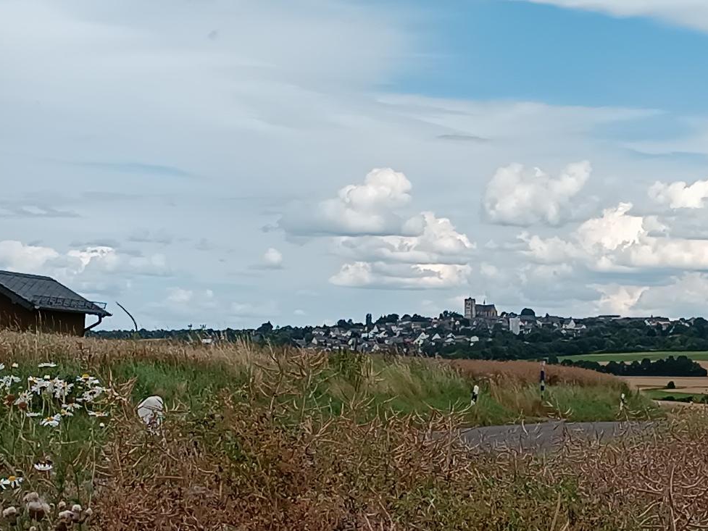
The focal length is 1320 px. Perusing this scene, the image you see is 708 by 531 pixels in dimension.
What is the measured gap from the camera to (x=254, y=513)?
489 centimetres

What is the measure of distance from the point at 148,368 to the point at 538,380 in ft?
38.7

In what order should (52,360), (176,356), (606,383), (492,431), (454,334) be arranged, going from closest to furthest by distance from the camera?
(492,431)
(52,360)
(176,356)
(606,383)
(454,334)

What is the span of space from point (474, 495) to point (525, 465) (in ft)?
3.23

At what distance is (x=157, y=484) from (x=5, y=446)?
2.78 metres

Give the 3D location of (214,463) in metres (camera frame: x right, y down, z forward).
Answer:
(-0.53, 0.76, 5.13)

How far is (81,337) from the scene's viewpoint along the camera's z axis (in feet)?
66.7

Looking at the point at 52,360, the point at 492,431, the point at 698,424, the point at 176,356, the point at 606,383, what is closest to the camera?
the point at 698,424

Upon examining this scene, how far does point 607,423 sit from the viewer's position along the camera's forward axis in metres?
16.2

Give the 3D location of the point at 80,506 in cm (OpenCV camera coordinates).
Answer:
(-116, 103, 577)

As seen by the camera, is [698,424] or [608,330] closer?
[698,424]

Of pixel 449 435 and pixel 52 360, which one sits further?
pixel 52 360

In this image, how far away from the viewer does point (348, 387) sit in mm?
14455

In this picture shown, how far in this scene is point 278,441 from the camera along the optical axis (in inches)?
197

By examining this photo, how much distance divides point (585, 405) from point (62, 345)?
416 inches

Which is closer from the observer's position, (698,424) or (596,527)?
(596,527)

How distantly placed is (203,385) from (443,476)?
8.47 meters

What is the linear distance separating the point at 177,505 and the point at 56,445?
276cm

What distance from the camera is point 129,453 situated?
5316 millimetres

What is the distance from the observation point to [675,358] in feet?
146

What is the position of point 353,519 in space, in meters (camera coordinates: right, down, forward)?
(0.00, 0.92, 4.81)

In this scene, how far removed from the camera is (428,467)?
520 centimetres

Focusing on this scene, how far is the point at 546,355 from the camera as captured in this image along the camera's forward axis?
42085 millimetres
